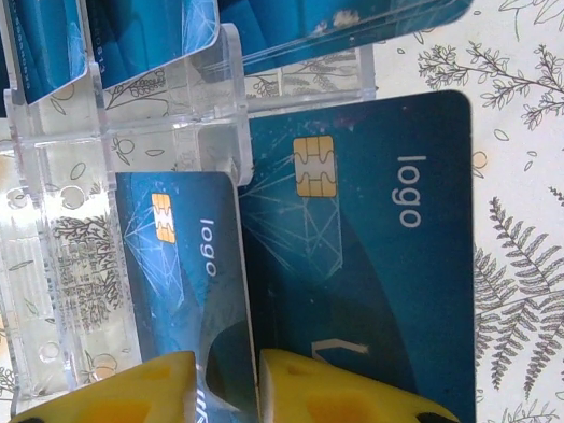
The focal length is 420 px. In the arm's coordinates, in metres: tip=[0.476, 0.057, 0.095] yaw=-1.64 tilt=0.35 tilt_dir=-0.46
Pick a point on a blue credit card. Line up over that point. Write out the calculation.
Blue credit card: at (355, 203)
Going straight down, the gripper lands at: (229, 369)
Error right in the image ≈ 0.018 m
Error up in the image ≈ 0.038 m
Image right, in the arm's axes = (cos(yaw), sin(yaw)) = (cos(-1.64), sin(-1.64)) = (-0.069, -0.998)
Image up, in the arm's axes = (-sin(yaw), cos(yaw)) = (0.998, -0.069)
Move = error right × image right + error up × image up = 0.018 × (-0.069, -0.998) + 0.038 × (0.998, -0.069) = (0.037, -0.021) m
Goal = tip + move = (0.476, 0.057) + (0.037, -0.021) = (0.513, 0.036) m
Distance to move = √(0.037² + (-0.021)²) = 0.043 m
Lined up already (within 0.02 m)? 0.043 ≥ 0.02, so no
